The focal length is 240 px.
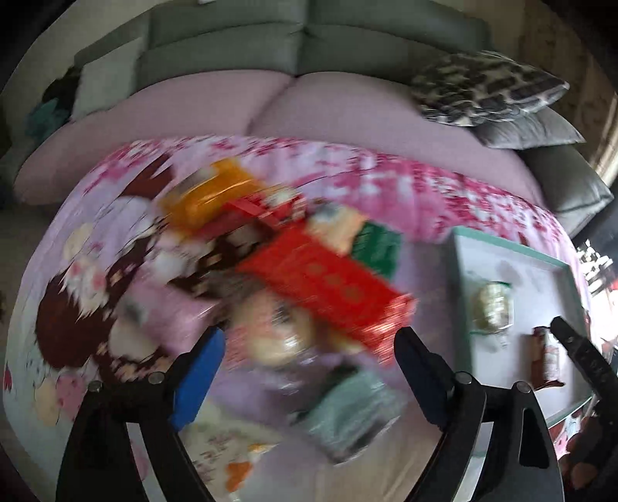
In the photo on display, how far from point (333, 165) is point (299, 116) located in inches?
7.21

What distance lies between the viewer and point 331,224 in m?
0.198

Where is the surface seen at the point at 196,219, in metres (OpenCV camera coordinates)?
(-0.109, -0.045, 0.211)

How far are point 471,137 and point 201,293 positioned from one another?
0.600 m

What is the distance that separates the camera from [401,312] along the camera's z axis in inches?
6.13

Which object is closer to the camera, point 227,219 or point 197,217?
point 197,217

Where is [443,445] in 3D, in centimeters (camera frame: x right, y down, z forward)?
(3.5, 4.7, 4.1)

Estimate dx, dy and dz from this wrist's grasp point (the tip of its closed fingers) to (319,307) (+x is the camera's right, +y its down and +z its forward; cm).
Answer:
(0.7, -1.0, 1.1)

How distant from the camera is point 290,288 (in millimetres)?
145

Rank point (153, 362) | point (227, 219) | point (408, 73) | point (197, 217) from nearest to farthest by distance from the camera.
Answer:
point (153, 362)
point (197, 217)
point (227, 219)
point (408, 73)

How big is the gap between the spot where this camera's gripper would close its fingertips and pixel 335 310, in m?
0.022

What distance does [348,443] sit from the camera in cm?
12.4

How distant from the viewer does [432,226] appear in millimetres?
258

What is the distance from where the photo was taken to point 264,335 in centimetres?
14.2

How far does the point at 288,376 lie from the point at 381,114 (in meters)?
0.488

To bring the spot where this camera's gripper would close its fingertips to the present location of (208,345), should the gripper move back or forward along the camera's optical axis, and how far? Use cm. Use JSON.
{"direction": "back", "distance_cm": 3.9}

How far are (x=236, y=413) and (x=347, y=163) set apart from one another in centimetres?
31.9

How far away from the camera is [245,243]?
22.8cm

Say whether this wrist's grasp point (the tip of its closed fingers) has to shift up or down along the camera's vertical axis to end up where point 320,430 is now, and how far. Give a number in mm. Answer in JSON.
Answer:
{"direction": "down", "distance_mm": 71}

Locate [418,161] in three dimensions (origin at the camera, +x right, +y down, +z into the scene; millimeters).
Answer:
(188, -178, 344)

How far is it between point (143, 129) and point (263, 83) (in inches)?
15.17

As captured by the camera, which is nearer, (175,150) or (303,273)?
(303,273)

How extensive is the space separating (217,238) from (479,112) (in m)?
0.583

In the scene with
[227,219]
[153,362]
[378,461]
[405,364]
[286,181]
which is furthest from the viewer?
[286,181]

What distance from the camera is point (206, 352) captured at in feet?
0.288

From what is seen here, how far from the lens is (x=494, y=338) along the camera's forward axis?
184 millimetres

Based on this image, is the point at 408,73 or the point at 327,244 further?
the point at 408,73
